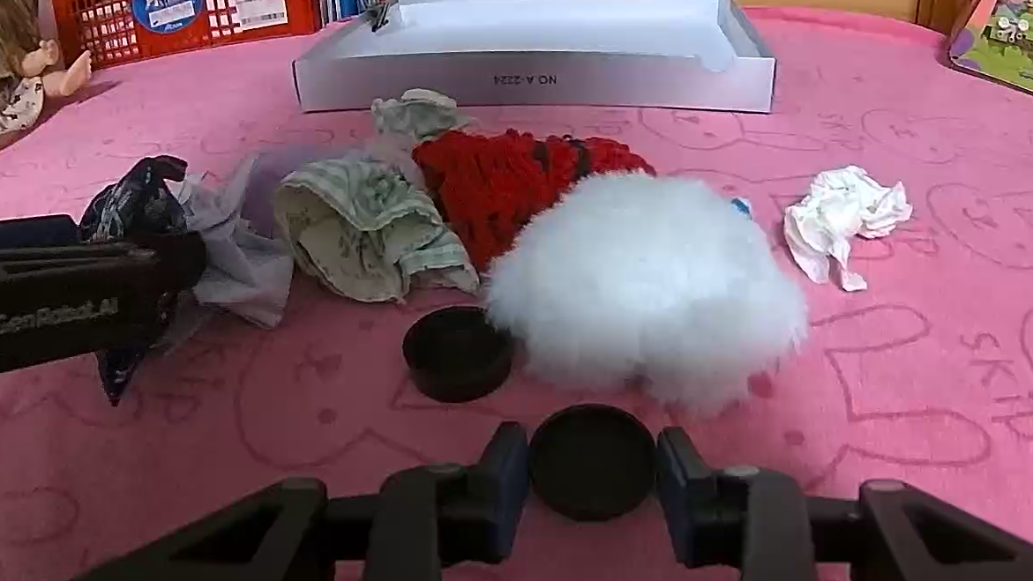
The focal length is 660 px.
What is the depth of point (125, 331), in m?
0.13
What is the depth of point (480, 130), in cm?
35.6
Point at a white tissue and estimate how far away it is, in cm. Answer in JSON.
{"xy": [845, 204], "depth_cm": 24.9}
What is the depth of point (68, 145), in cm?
39.4
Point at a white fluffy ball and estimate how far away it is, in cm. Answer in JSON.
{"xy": [644, 276], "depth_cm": 18.4}
